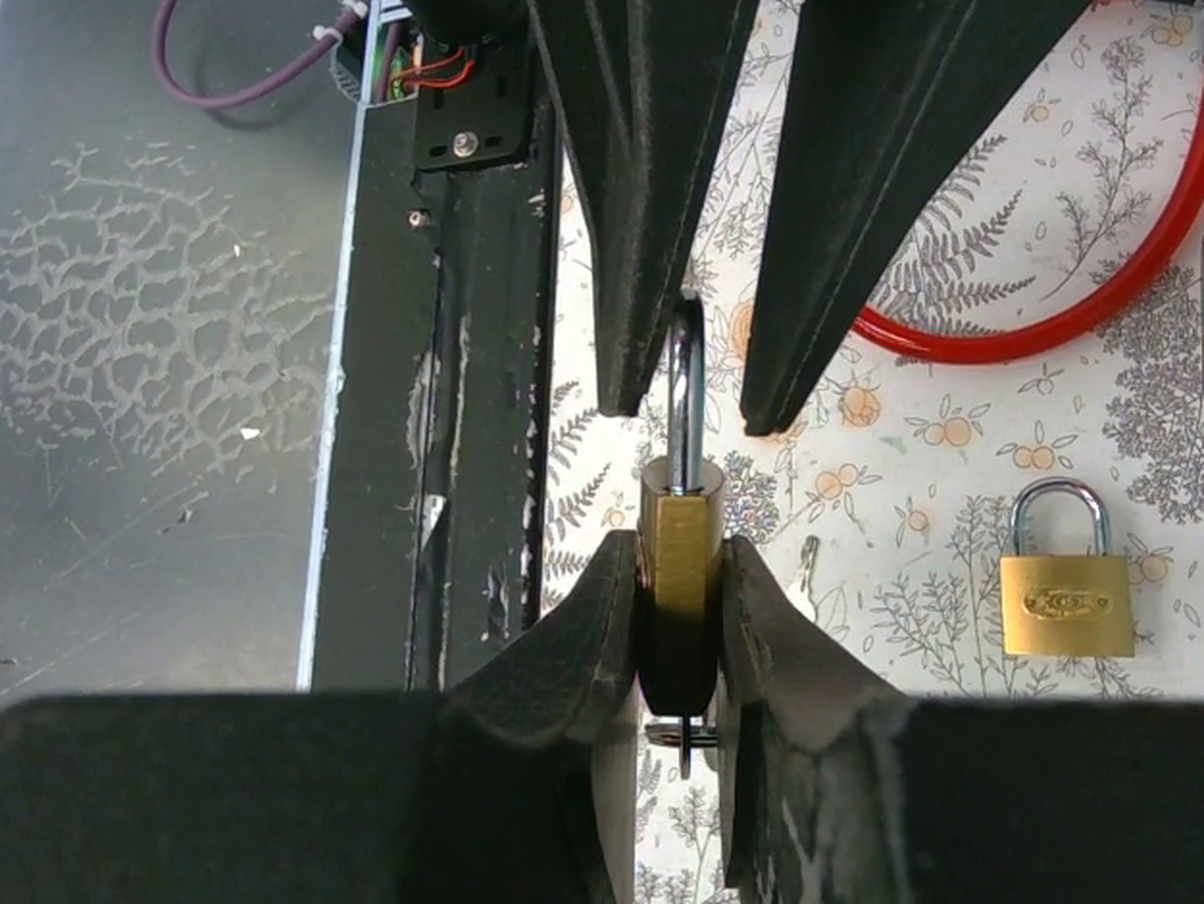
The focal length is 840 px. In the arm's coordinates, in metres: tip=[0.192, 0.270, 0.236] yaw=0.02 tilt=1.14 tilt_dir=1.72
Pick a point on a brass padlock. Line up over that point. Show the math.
Brass padlock: pixel (679, 558)
Where the gripper would land: (832, 615)
Offset right in the picture ≈ 0.010 m, after correcting for the viewing angle (in raw pixels, the point is left of the landing spot)
Offset up in the picture ≈ -0.005 m, after correcting for the viewing angle (in raw pixels, the point is above the landing spot)
Picture right, in the arm's axes = (cos(yaw), sin(yaw)) = (cos(0.02), sin(0.02)) = (1.000, 0.020)
Picture up, in the arm's axes = (-sin(yaw), cos(yaw)) = (-0.020, 1.000)
Move = offset right × picture right + offset up × picture up = 0.010 × (1.000, 0.020) + (-0.005) × (-0.020, 1.000) = (0.010, -0.005) m
New position = tip + move = (0.192, 0.270) + (0.010, -0.005) = (0.202, 0.265) m
Length of the move = √(0.010² + (-0.005)²) = 0.011 m
Already lined up (within 0.02 m)? 0.011 < 0.02, so yes
